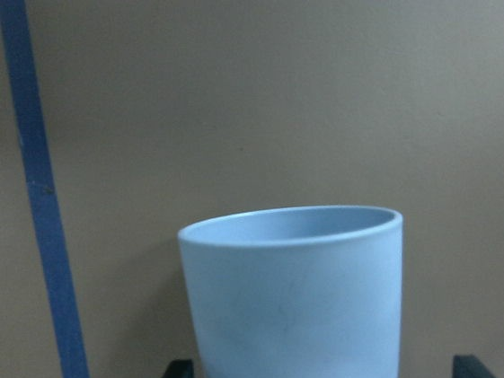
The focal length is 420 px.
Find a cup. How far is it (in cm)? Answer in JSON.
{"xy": [294, 287], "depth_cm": 12.4}
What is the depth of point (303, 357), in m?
0.129
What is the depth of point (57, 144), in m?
0.169
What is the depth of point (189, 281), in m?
0.144
